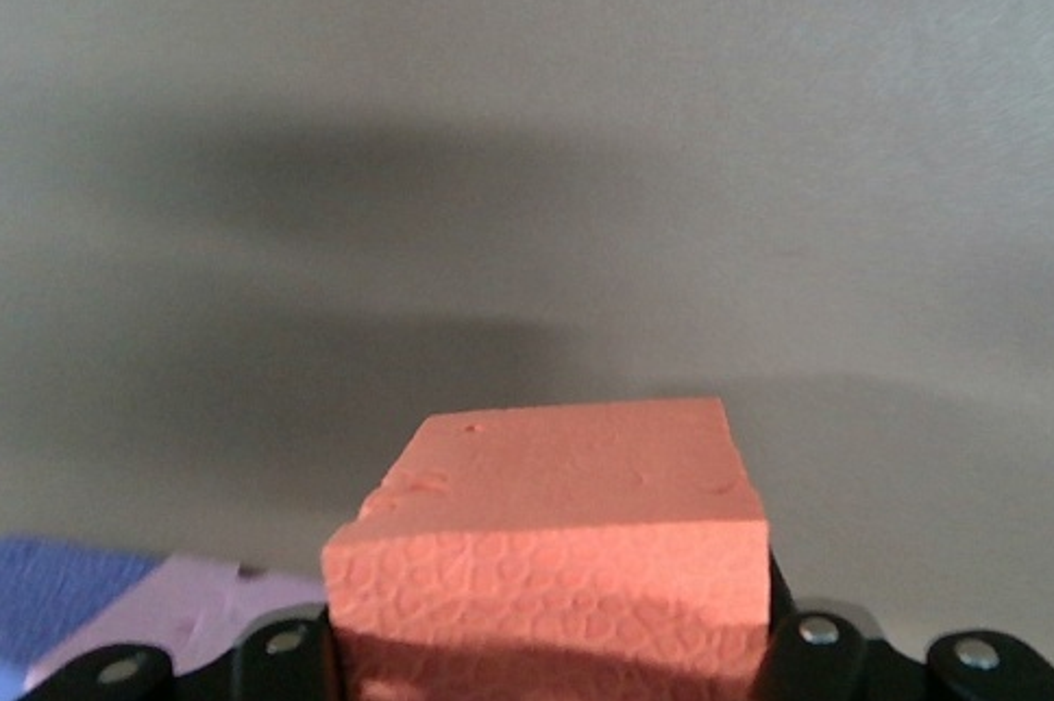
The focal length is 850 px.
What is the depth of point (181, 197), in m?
0.258
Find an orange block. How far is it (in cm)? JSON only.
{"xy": [549, 582], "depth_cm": 10.8}
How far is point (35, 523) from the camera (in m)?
0.282
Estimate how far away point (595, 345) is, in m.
0.251
